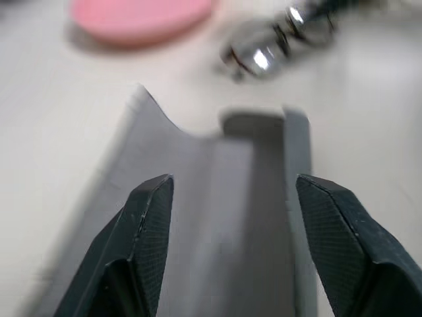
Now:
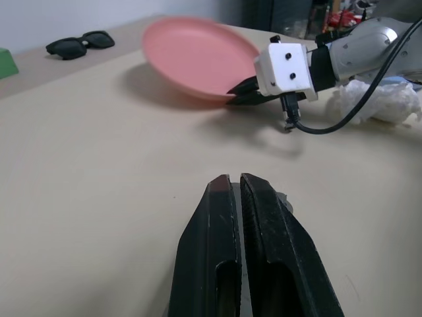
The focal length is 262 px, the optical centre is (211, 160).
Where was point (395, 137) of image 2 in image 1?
[391, 20]
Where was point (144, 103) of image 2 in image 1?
[95, 54]
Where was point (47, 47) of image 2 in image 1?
out of view
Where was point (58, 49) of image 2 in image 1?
out of view
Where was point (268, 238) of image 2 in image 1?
on the gripper
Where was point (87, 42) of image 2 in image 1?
out of view
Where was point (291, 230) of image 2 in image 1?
on the gripper
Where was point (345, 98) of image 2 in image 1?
out of view
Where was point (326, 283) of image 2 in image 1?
on the gripper
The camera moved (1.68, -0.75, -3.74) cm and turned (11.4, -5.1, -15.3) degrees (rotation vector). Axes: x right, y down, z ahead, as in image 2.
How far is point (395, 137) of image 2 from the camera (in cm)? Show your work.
Same point in image 1: (391, 20)
Lens distortion: too large to triangulate
Estimated depth ≈ 29.8 cm
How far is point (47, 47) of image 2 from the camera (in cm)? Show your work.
Same point in image 1: out of view, so can't triangulate
Estimated depth ≈ 49.0 cm
